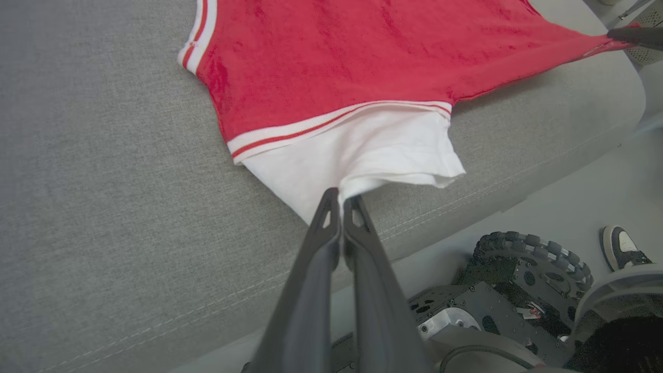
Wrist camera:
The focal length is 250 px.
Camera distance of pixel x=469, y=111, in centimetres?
25.9

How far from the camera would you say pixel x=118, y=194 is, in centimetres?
15.5

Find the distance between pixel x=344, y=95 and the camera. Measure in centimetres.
20.5

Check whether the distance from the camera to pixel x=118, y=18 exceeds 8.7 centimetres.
Yes

